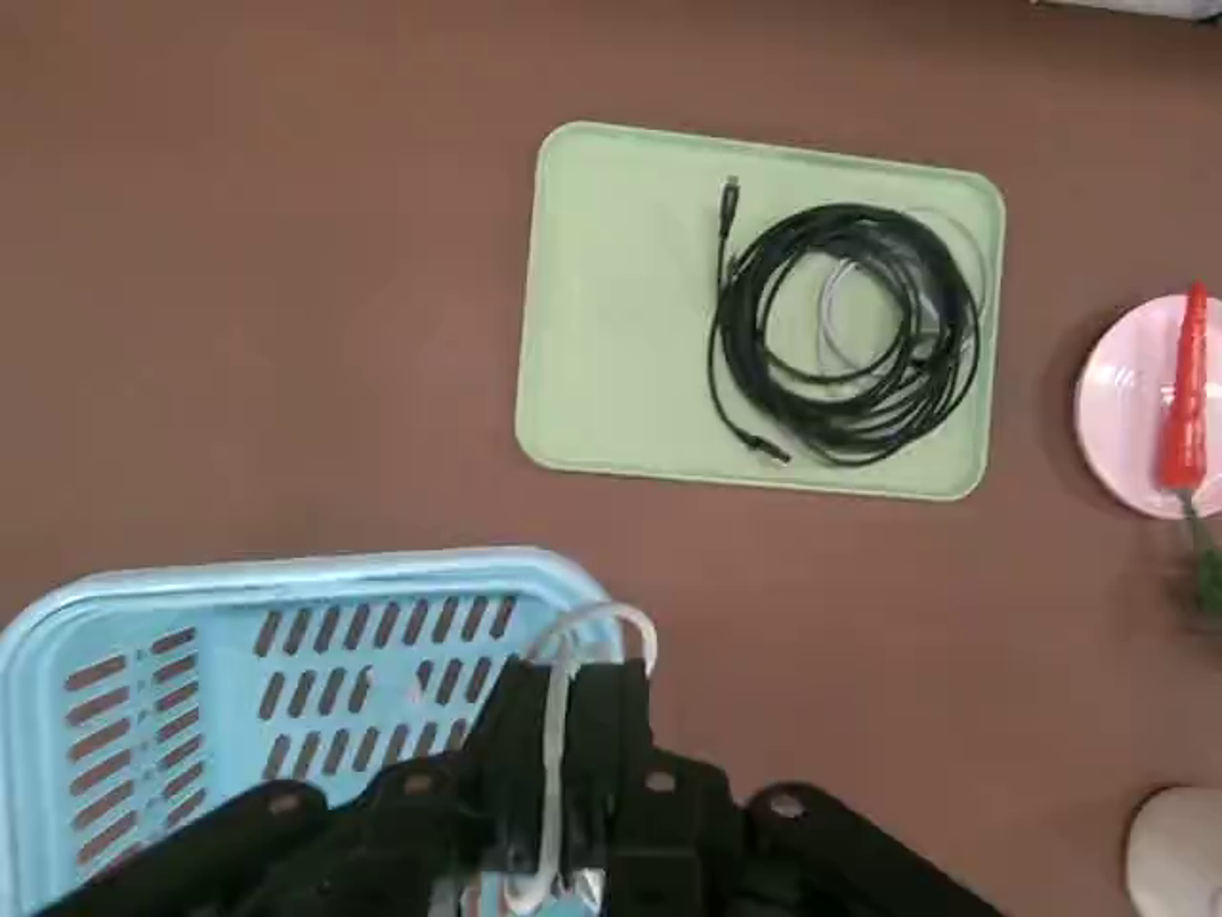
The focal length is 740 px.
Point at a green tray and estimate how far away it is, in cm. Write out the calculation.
Location: (611, 304)
Edge pixels: (526, 292), (998, 332)
Size in pixels = √((998 − 526)² + (332 − 292)²) = 474 px
Actual size ≈ 38.2 cm
Depth = focal length × actual size ÷ size in pixels = 740 × 38.2 ÷ 474 = 59.6 cm
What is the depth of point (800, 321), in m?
0.59
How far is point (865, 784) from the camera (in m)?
0.59
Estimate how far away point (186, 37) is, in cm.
53.8
